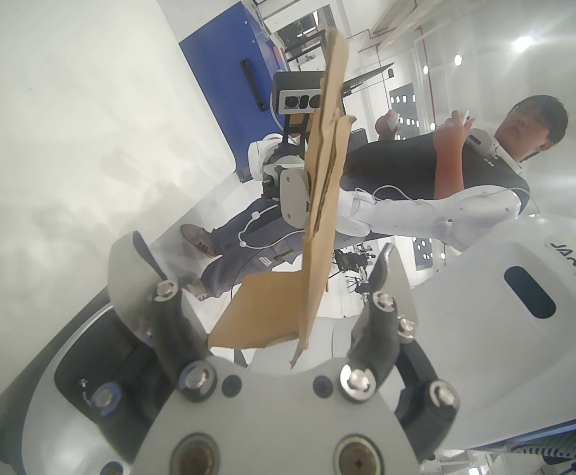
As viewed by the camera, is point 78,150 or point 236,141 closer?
point 78,150

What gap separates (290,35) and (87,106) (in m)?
7.828

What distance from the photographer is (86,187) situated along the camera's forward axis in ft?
0.841

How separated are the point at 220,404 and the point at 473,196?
54.4 cm

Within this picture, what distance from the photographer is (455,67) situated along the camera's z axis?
199.75 inches

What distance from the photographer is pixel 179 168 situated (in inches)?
16.77

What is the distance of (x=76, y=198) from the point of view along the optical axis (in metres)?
0.243

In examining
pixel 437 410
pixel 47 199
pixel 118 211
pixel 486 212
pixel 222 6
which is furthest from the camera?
pixel 222 6

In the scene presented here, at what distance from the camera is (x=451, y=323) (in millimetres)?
273

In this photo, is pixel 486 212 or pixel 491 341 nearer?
pixel 491 341

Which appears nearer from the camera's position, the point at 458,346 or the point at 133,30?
the point at 458,346

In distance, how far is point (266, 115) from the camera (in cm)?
65.7

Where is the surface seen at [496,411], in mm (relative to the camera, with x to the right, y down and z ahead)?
(239, 192, 208)

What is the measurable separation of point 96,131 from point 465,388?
0.572 metres

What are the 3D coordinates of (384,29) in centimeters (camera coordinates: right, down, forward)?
(323.4, -644.8, 617.9)

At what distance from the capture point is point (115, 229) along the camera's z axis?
27.9cm

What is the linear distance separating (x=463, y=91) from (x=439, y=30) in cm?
184.1

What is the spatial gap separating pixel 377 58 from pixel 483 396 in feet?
29.147

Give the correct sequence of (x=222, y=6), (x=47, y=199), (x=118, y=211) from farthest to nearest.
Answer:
(x=222, y=6) > (x=118, y=211) > (x=47, y=199)

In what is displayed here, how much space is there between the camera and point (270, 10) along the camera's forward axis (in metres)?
5.019

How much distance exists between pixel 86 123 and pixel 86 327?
0.500 m

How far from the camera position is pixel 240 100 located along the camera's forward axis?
2.087 feet

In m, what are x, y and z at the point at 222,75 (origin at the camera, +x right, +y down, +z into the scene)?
(-0.168, -0.472, 0.610)
